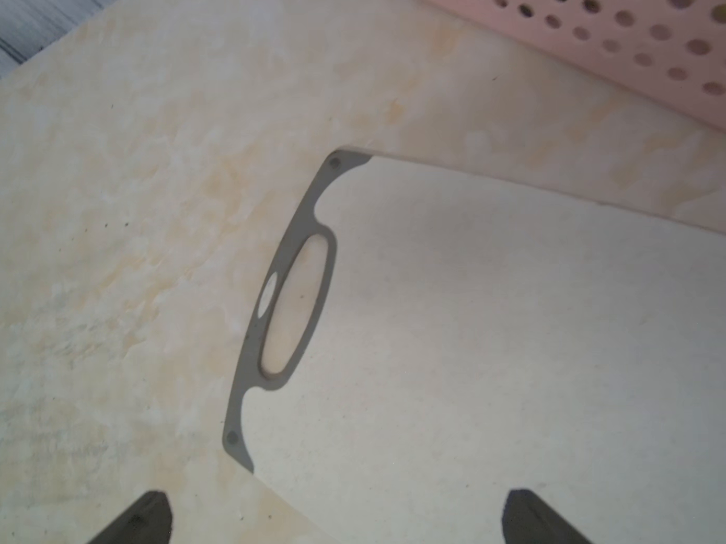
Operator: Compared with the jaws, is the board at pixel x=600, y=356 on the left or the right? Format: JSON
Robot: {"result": "right"}
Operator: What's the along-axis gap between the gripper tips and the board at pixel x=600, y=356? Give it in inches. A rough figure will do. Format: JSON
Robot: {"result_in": 3}
